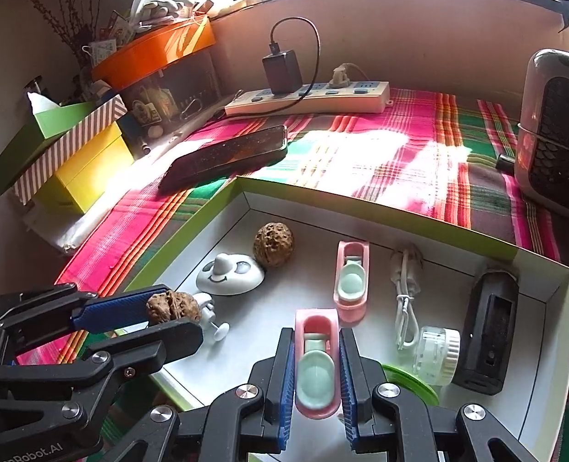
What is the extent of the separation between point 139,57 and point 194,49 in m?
0.111

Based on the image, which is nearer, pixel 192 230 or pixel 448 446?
pixel 448 446

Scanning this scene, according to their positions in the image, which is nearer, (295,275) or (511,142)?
(295,275)

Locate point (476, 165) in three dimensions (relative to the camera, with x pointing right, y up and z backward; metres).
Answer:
(0.176, 0.067, -0.215)

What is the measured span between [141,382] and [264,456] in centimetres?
10.0

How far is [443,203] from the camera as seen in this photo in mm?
192

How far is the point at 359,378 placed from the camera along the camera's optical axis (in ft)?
0.255

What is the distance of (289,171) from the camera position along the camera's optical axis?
0.892 feet

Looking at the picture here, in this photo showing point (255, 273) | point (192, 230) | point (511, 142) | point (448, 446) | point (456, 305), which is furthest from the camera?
point (511, 142)

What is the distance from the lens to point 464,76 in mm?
354

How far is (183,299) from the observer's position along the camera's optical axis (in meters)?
0.127

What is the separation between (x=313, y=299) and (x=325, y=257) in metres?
0.032

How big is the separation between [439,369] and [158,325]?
4.78 inches

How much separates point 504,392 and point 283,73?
17.27 inches

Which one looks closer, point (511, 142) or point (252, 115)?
point (511, 142)

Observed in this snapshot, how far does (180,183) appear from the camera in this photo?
312 millimetres

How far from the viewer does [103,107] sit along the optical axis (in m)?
0.347

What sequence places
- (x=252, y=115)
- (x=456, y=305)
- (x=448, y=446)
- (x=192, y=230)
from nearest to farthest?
(x=448, y=446)
(x=456, y=305)
(x=192, y=230)
(x=252, y=115)

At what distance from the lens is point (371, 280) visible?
161mm

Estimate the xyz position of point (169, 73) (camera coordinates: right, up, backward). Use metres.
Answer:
(-0.229, 0.314, -0.460)

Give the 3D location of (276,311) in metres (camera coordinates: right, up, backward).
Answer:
(-0.005, -0.048, -0.165)

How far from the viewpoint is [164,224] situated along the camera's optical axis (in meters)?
0.275

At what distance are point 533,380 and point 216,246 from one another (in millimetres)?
233
